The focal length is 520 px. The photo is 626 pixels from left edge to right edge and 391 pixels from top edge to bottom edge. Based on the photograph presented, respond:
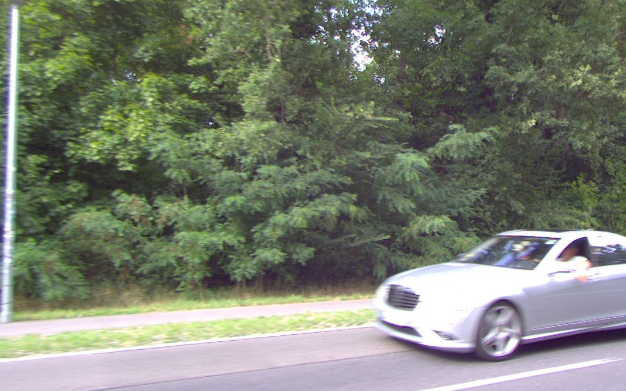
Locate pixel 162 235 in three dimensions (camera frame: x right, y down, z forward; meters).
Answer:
(-3.96, 1.03, 14.34)

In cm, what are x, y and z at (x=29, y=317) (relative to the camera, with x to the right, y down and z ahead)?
(-476, 200, 926)

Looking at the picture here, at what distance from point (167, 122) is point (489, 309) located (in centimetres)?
1009

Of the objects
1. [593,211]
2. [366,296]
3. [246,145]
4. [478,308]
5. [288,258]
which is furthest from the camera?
[593,211]

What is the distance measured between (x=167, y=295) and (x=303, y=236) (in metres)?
3.57

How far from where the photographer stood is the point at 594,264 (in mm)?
6520

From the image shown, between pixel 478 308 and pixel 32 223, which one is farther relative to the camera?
pixel 32 223

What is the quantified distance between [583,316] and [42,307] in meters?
9.91

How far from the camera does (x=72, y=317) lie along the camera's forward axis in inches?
366

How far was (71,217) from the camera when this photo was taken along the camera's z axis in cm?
1302

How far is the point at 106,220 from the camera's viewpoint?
1127cm

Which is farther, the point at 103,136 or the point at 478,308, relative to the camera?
the point at 103,136

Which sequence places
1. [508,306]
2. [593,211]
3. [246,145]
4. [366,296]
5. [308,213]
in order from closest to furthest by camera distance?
[508,306] → [366,296] → [308,213] → [246,145] → [593,211]

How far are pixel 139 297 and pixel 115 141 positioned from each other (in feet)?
12.3

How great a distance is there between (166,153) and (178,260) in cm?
287

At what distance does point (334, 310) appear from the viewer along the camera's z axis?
905 centimetres

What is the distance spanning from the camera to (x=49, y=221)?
512 inches

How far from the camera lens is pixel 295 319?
8.08m

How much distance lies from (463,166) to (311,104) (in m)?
6.48

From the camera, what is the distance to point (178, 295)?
12.5 meters

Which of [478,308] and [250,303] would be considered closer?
[478,308]

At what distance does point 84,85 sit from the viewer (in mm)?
16925

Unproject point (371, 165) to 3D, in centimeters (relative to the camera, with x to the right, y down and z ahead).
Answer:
(162, -79, 1416)
